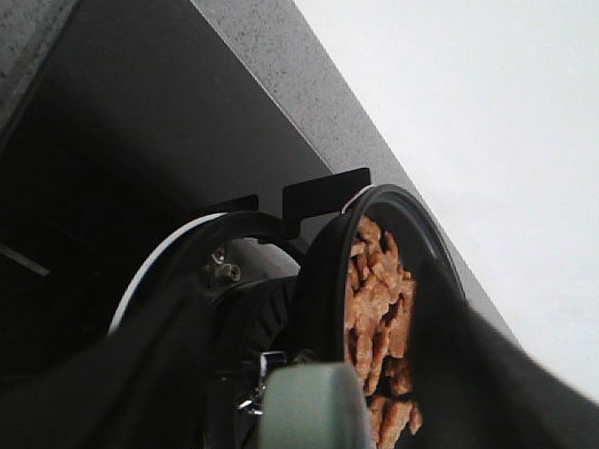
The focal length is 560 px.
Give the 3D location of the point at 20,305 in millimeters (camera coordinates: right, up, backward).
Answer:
(-87, -25, -183)

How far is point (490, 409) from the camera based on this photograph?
0.283 ft

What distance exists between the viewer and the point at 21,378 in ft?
0.588

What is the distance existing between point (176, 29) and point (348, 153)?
18.4cm

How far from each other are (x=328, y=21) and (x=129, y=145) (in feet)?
0.715

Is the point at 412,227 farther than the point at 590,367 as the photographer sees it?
No

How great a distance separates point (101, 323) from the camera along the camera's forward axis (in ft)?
0.677

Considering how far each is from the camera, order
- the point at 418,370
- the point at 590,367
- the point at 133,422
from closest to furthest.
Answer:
the point at 133,422
the point at 418,370
the point at 590,367

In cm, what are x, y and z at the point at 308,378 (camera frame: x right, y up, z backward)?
(0.1, -2.5, -9.3)

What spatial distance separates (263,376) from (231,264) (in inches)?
3.30

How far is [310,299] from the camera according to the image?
0.603 ft

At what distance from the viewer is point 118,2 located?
24.4 centimetres

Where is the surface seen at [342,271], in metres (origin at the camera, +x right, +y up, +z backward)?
(0.014, -0.016, -0.186)

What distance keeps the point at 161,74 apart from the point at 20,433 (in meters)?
0.216

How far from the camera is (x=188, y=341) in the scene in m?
0.108

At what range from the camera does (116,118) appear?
0.231 m

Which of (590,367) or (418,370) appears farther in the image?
(590,367)

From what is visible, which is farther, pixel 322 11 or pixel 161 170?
pixel 322 11

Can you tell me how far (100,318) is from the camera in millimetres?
207

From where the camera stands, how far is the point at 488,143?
47.9 centimetres

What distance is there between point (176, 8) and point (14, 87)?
0.109 metres

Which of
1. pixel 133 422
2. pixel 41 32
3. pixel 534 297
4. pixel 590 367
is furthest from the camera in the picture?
pixel 590 367

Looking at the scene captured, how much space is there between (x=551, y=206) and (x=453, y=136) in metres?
0.145
